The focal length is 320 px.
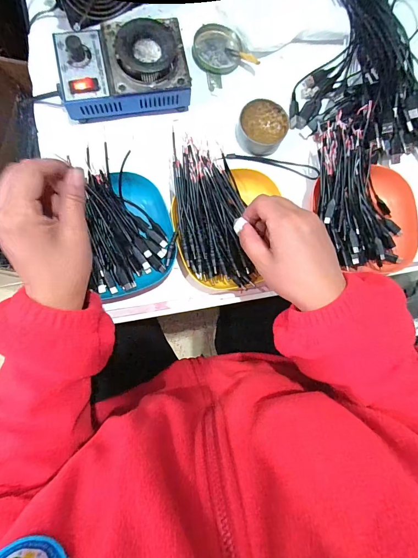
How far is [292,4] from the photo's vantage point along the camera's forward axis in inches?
17.39

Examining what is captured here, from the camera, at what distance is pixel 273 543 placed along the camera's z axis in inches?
7.17

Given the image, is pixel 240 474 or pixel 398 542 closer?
pixel 398 542

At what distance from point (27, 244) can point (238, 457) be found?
220 millimetres

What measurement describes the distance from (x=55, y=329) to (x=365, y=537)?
24.8 cm

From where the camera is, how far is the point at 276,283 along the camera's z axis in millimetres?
301

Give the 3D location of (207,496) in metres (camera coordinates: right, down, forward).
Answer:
(-0.001, 0.144, 0.211)

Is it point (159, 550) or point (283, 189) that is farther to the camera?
point (283, 189)

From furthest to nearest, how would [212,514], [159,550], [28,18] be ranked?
[28,18] → [212,514] → [159,550]

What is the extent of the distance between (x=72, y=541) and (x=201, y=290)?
0.257 meters

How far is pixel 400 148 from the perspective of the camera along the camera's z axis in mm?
422

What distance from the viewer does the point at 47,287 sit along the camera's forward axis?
25.4 cm

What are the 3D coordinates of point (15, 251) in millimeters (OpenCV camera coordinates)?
(-145, -21, 239)

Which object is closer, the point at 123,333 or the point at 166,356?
the point at 123,333

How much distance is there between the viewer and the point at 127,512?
0.648 ft

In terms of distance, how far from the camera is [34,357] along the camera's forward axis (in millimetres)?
253

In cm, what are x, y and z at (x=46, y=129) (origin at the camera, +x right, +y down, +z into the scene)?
(-20.0, -18.5, 39.3)

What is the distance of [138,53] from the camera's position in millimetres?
371

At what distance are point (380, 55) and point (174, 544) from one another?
0.571m

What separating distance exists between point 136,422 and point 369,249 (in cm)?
33.1

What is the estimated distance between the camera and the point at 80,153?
355 mm

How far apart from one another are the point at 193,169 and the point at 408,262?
289mm

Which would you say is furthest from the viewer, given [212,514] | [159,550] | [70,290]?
[70,290]
